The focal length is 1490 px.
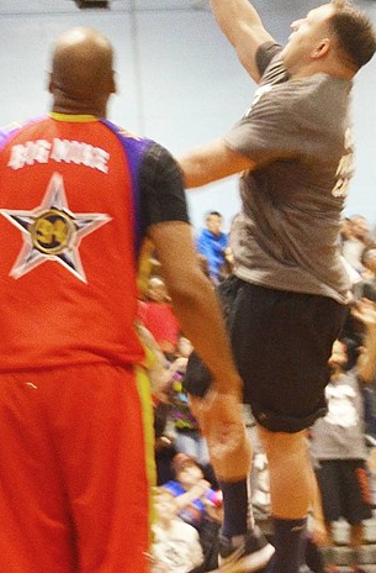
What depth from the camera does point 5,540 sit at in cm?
443

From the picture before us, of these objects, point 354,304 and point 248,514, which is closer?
point 248,514

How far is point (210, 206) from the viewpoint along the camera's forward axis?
776 inches

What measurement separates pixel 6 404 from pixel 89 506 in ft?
1.29

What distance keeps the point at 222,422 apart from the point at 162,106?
15.3 m

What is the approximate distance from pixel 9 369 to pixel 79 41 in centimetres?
104

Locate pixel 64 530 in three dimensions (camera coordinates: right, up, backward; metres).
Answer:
(-0.37, -0.73, -4.46)

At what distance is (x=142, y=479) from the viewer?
4484mm

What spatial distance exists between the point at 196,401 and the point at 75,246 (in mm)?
942

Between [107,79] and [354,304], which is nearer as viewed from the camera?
[107,79]

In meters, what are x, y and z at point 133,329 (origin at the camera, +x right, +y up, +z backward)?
(-0.17, -0.13, -4.59)

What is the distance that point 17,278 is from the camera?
14.6 ft

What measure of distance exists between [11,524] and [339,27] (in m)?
1.97

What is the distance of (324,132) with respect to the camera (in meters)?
4.94

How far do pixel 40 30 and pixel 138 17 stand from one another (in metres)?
1.36

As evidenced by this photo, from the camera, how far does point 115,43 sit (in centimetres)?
1937

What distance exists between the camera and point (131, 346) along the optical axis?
455 centimetres

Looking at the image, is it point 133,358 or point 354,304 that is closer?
point 133,358

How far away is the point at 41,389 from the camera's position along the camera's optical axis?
14.5ft

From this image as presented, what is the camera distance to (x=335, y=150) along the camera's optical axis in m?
5.00

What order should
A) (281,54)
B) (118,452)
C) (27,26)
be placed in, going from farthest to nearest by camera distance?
(27,26) → (281,54) → (118,452)

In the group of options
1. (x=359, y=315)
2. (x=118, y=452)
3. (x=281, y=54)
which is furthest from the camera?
(x=359, y=315)

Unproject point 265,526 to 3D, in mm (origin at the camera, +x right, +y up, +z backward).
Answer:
(548, -1694, -10525)
